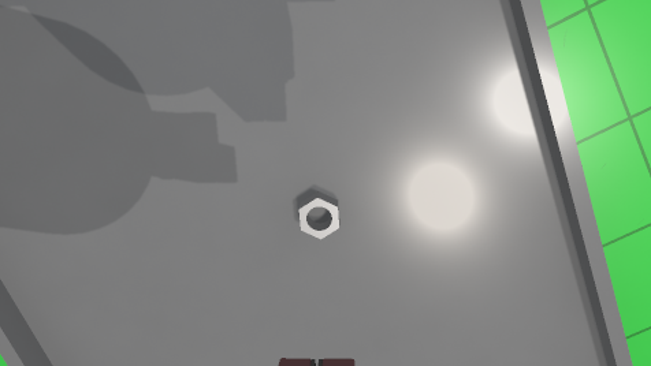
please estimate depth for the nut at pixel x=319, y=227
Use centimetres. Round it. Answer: 23 centimetres
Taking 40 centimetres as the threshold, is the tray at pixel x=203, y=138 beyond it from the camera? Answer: no
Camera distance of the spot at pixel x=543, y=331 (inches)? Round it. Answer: 10 inches
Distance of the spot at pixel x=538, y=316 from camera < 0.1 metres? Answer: no
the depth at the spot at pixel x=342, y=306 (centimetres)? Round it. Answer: 25 centimetres
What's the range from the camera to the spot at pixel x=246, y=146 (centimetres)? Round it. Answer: 23 centimetres
